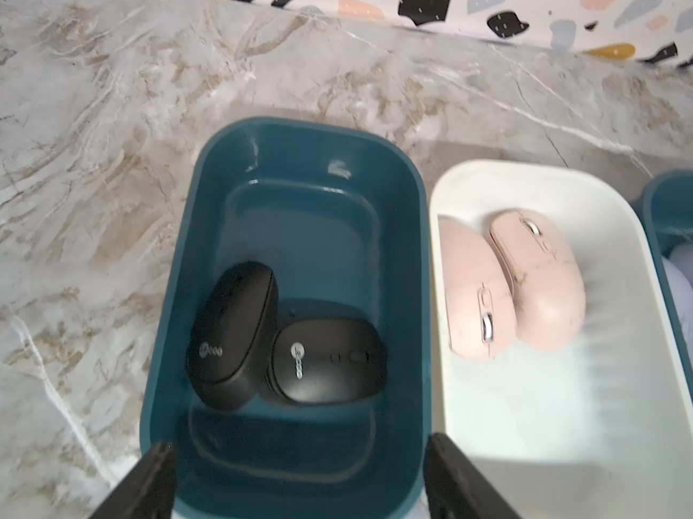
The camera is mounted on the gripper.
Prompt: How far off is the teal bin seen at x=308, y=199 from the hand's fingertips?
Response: 23.6 cm

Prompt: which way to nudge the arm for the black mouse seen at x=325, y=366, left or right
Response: right

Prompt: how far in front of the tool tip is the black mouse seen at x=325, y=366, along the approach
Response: 12.5 cm

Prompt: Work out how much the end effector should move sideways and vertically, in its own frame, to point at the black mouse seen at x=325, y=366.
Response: right 2.2 cm, down 8.7 cm

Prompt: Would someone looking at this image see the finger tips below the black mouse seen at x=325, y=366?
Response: yes

